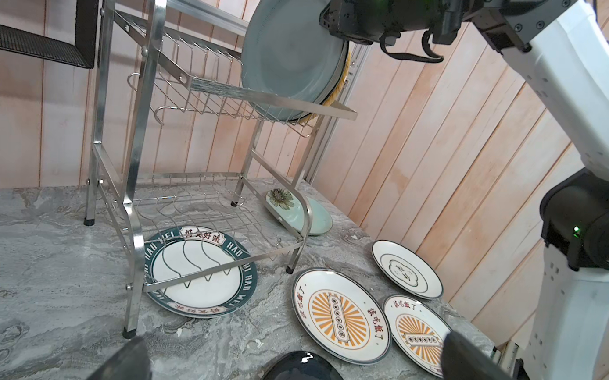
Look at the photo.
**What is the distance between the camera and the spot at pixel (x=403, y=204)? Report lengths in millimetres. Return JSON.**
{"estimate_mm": 916}

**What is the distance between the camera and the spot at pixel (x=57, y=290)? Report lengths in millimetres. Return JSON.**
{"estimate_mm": 397}

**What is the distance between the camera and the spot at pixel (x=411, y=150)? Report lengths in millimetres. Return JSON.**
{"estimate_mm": 890}

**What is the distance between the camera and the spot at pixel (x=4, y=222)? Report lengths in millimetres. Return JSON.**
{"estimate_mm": 444}

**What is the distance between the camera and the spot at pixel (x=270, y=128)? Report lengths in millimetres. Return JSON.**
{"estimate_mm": 903}

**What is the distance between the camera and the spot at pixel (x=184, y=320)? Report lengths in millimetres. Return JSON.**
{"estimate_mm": 439}

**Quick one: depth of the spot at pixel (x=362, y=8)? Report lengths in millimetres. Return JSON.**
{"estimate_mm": 341}

